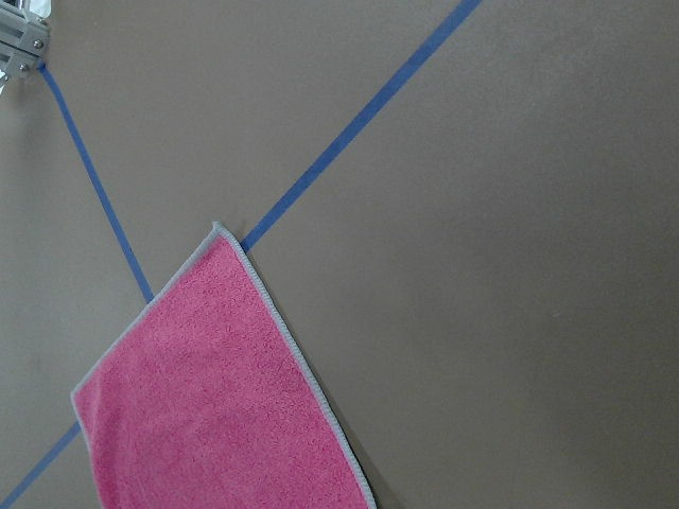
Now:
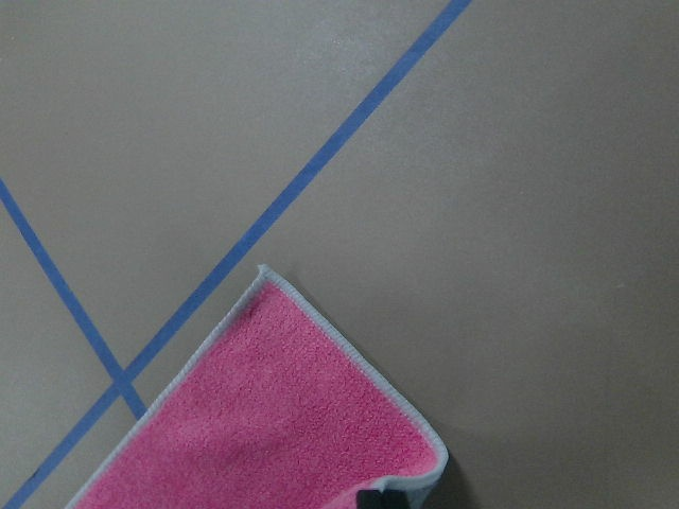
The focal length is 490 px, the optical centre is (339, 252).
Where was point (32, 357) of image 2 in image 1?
[95, 278]
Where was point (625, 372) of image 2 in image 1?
[543, 392]
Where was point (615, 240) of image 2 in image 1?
[564, 268]
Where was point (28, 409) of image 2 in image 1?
[90, 318]
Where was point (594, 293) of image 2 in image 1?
[533, 314]
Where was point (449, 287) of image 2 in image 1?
[410, 284]
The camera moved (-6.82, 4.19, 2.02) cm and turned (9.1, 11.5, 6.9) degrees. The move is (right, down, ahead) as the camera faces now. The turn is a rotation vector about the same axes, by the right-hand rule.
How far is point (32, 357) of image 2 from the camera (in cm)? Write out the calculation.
In image 1: (95, 278)
Lens distortion: small
With the camera's turn undone = (95, 278) rotated by (-9.1, -11.5, -6.9) degrees = (-42, 408)
Parallax in x = -42 - 32 = -74 px
Pixels from centre = -42 - 339 = -381 px
Depth = (focal length * move right - pixels from centre * move ahead) / parallax = (490 * (-6.82) - (-381) * 2.02) / (-74) = (-3341.8 - (-769.62)) / (-74) = -2572.18 / (-74) = 34.8 cm
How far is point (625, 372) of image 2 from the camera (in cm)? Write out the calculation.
In image 1: (543, 392)
Lens distortion: small
With the camera's turn undone = (543, 392) rotated by (-9.1, -11.5, -6.9) degrees = (462, 448)
Parallax in x = 462 - 625 = -163 px
Pixels from centre = 462 - 339 = 123 px
Depth = (focal length * move right - pixels from centre * move ahead) / parallax = (490 * (-6.82) - 123 * 2.02) / (-163) = (-3341.8 - 248.46) / (-163) = -3590.26 / (-163) = 22.0 cm
